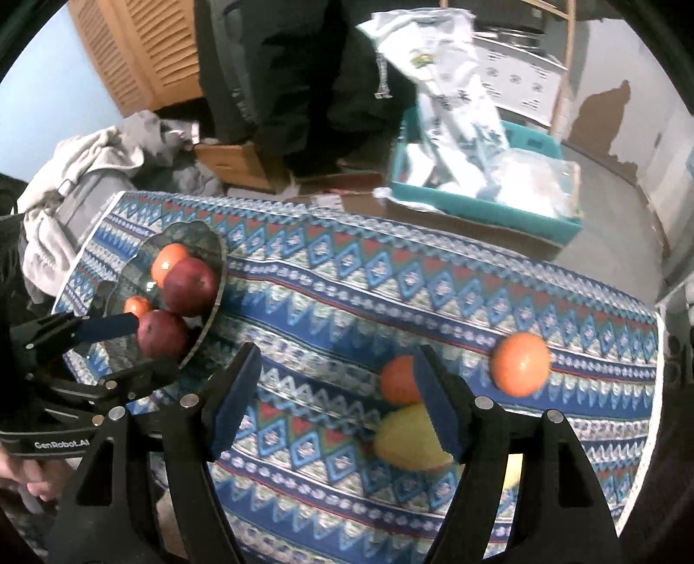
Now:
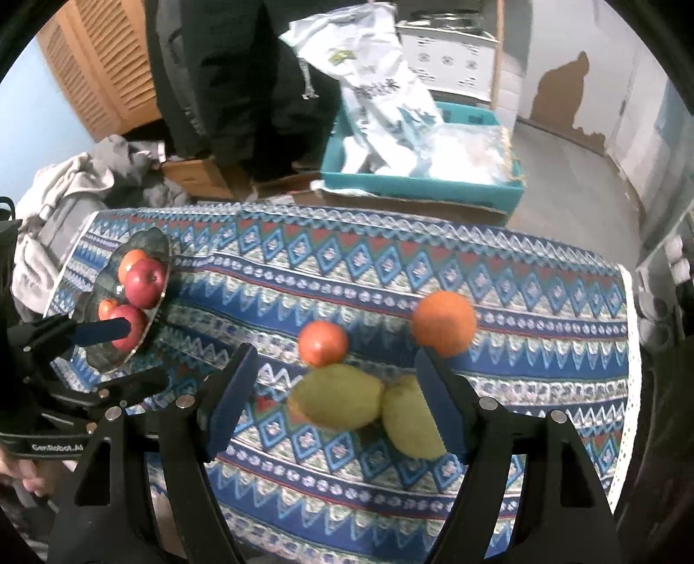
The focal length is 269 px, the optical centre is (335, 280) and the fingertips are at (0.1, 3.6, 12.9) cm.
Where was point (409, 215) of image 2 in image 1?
[486, 244]
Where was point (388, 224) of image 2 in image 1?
[472, 253]
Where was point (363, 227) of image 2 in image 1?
[447, 254]
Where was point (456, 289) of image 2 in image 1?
[528, 327]
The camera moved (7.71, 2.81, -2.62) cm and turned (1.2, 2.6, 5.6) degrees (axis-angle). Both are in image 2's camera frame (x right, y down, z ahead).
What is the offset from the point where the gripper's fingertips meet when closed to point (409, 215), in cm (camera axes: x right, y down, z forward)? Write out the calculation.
Same point in image 1: (486, 244)
Lens distortion: too large to triangulate
Estimated depth ≈ 32.1 cm
Right of the camera ≈ 9.2 cm
Down from the camera ≈ -8.2 cm
From the fingertips = (right, down, depth) − fingertips = (9.2, -8.2, 32.1) − (0.1, 3.6, 12.9) = (9.1, -11.8, 19.2) cm
Is that point where the fingertips would close? no
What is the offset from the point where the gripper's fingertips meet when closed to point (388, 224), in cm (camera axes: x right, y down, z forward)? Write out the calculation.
Same point in image 1: (472, 253)
Lens distortion: too large to triangulate
Estimated depth ≈ 30.9 cm
Right of the camera ≈ 6.2 cm
Down from the camera ≈ -6.6 cm
From the fingertips = (right, down, depth) − fingertips = (6.2, -6.6, 30.9) − (0.1, 3.6, 12.9) = (6.1, -10.2, 18.0) cm
Is that point where the fingertips would close? no
